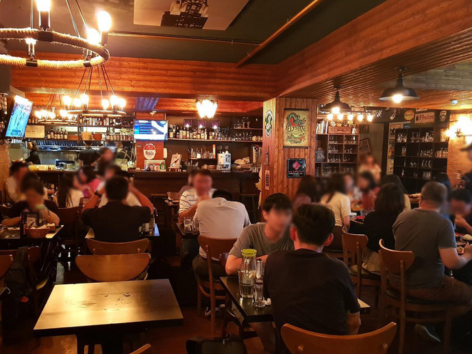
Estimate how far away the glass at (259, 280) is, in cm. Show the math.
Edges: (258, 258), (259, 307)
True size ~ 24.6 cm
Size in pixels = sqrt((259 - 258)**2 + (307 - 258)**2) = 49 px
Focal length ~ 440 px
Distance from the camera = focal length * true size / size in pixels = 440 * 24.6 / 49 = 220.9 cm
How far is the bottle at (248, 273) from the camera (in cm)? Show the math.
Edges: (249, 248), (244, 298)
True size ~ 27.5 cm
Size in pixels = sqrt((249 - 244)**2 + (298 - 248)**2) = 50 px
Distance from the camera = focal length * true size / size in pixels = 440 * 27.5 / 50 = 242.0 cm
